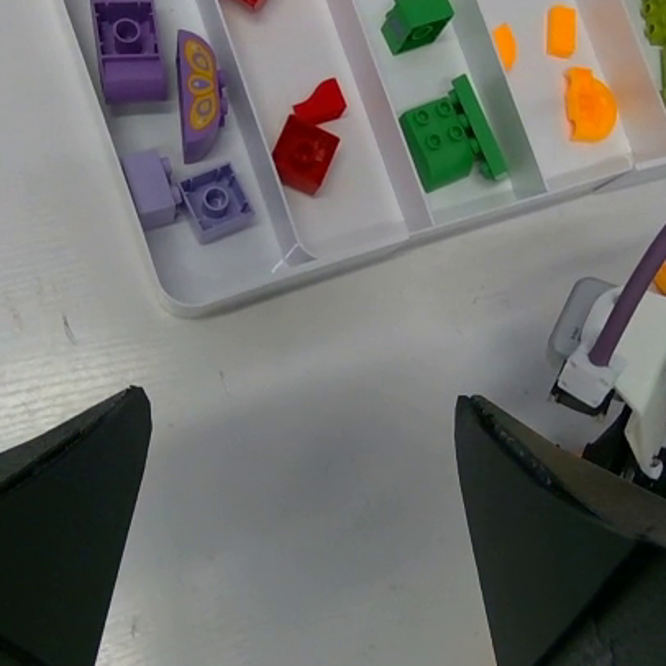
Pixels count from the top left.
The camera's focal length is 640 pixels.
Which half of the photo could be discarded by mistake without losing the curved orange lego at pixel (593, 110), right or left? left
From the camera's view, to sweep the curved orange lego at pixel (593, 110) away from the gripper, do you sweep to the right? yes
